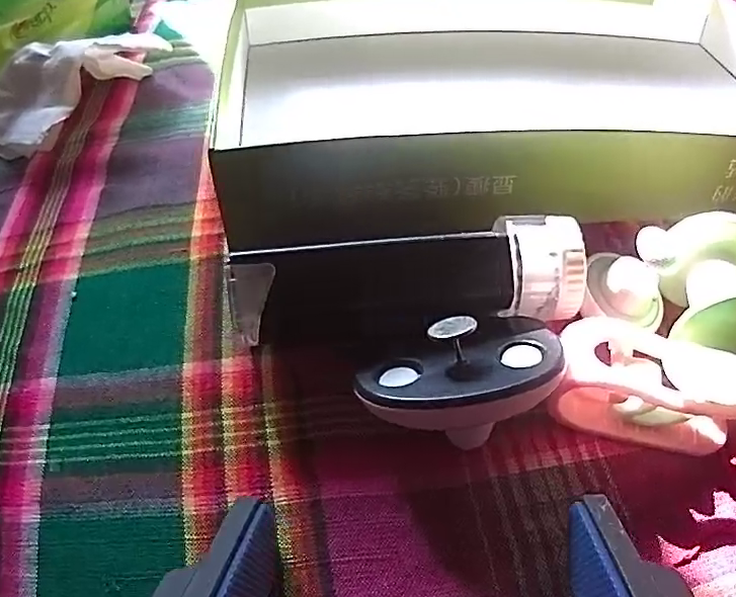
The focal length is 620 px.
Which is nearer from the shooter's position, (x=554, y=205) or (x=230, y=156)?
(x=230, y=156)

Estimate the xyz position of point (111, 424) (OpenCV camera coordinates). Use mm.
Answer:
(-64, 30, 143)

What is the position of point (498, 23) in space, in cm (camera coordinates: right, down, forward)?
(6.0, -13.3, 27.5)

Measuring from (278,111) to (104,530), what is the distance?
0.531 feet

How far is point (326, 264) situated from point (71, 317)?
0.270 feet

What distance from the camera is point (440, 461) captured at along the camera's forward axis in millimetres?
134

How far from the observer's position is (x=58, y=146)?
0.228 meters

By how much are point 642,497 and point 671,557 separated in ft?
0.052

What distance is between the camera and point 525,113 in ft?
0.745

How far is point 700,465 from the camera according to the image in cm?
13.0

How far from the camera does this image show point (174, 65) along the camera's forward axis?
267 millimetres

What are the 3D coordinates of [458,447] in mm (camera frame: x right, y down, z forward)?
(20, 33, 136)

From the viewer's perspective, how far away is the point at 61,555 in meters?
0.120

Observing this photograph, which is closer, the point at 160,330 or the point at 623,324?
the point at 623,324

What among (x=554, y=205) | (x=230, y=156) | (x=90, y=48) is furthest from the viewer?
(x=90, y=48)

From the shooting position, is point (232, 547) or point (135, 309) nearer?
point (232, 547)

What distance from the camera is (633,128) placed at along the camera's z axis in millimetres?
158

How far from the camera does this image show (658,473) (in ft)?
0.424

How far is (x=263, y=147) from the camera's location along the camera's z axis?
0.496 feet

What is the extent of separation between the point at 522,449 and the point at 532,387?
24 millimetres

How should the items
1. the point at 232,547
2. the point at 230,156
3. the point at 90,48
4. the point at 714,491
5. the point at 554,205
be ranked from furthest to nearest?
the point at 90,48
the point at 554,205
the point at 230,156
the point at 714,491
the point at 232,547

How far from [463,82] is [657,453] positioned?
0.559 ft

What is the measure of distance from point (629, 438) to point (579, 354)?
0.025 m
